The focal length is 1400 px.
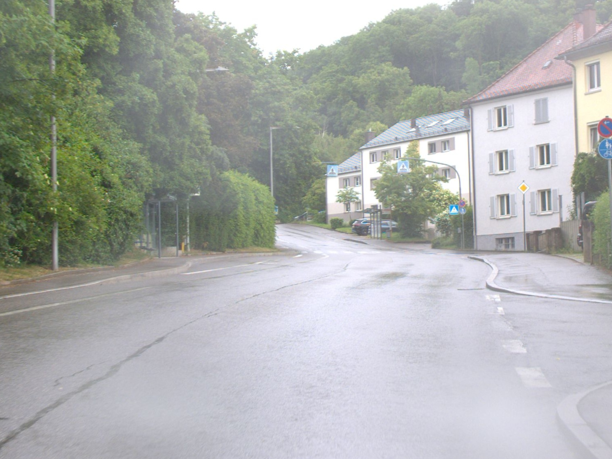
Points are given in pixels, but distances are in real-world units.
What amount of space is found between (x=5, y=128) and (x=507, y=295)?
34.1ft

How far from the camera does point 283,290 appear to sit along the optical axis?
26223mm

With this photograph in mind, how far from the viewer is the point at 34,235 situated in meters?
31.4

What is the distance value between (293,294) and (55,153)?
27.8 ft

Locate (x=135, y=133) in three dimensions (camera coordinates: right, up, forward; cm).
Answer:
(-511, 284, 4195)

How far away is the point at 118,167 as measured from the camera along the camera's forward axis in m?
33.4

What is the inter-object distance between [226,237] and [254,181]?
9702mm

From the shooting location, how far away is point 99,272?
1250 inches

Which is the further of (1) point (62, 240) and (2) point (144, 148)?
(2) point (144, 148)

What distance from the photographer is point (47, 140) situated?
3096cm

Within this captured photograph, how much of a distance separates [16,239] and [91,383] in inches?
723

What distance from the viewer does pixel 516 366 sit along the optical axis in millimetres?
13747

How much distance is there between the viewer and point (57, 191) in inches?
1262

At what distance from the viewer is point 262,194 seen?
78569 mm

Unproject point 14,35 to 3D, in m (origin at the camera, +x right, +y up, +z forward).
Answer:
(-5.62, 3.70, 26.84)

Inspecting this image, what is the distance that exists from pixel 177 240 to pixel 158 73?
16.5 metres

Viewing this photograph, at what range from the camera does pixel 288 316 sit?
769 inches

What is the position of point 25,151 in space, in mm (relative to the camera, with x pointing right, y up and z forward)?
(-5580, 1540, 27733)

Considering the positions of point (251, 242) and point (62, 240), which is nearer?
point (62, 240)

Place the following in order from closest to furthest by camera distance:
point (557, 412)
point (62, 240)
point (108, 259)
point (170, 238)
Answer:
point (557, 412) → point (62, 240) → point (108, 259) → point (170, 238)

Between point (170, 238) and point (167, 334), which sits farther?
point (170, 238)

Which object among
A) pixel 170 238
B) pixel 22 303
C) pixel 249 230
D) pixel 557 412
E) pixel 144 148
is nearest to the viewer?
pixel 557 412

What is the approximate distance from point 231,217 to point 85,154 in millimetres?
36167
